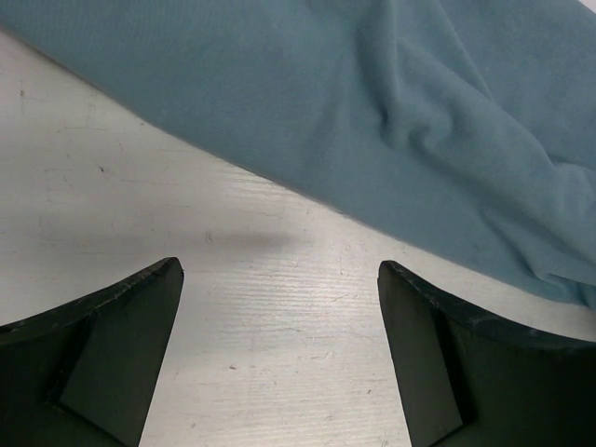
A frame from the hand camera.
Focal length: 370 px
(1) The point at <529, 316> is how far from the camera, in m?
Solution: That's 0.267 m.
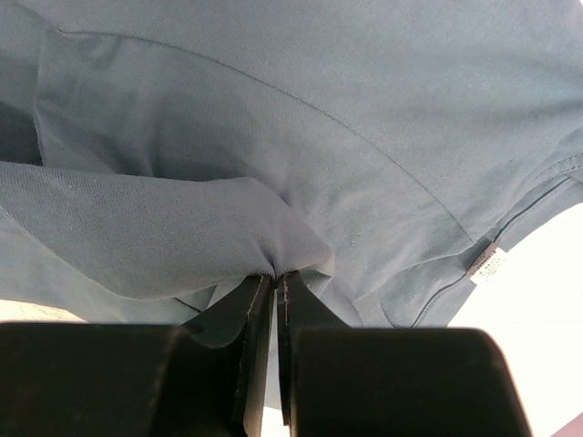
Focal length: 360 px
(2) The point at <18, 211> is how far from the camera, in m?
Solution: That's 0.114 m.
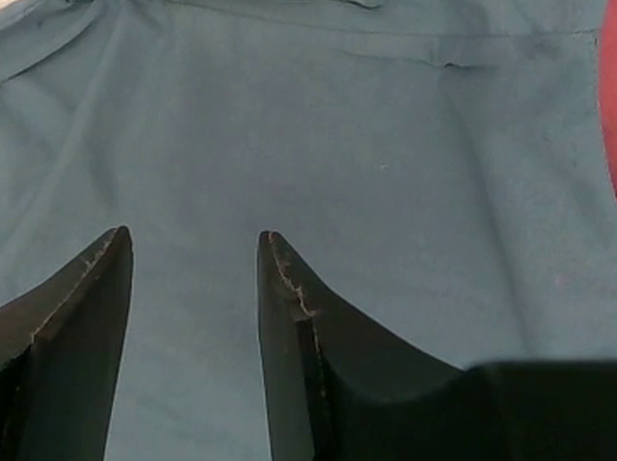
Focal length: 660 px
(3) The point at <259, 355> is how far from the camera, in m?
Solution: That's 0.280 m.
